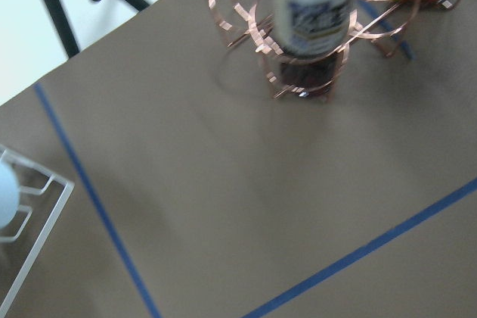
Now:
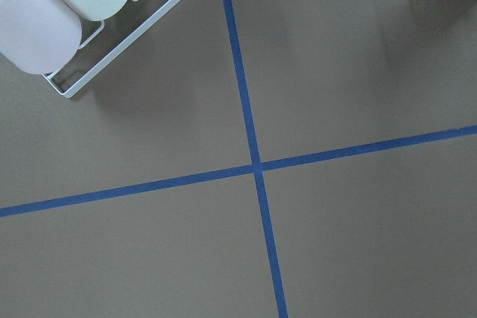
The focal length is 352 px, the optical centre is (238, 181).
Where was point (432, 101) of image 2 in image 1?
[327, 225]
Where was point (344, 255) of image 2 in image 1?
out of view
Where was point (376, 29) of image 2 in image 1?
[245, 175]
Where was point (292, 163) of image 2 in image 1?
out of view
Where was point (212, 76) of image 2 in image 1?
[108, 280]
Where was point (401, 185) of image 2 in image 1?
out of view
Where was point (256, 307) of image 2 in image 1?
out of view
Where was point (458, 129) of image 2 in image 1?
[366, 245]
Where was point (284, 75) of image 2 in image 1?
[174, 253]
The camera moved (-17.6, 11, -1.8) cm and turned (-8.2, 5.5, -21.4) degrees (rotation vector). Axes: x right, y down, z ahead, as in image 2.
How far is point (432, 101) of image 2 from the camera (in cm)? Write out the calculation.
In image 1: (327, 225)
Lens distortion: small
Without the rotation = (327, 225) rotated by (8.2, -5.5, 21.4) degrees = (279, 198)
Parallax in x = 279 - 432 = -153 px
Pixels from centre = 279 - 238 = 41 px
Depth = (focal length * move right - pixels from centre * move ahead) / parallax = (352 * (-17.6) - 41 * (-1.8)) / (-153) = (-6195.2 - (-73.8)) / (-153) = -6121.4 / (-153) = 40.0 cm
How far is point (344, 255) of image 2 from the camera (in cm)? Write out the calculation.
In image 1: out of view, so can't triangulate
Depth by eye ≈ 39.6 cm
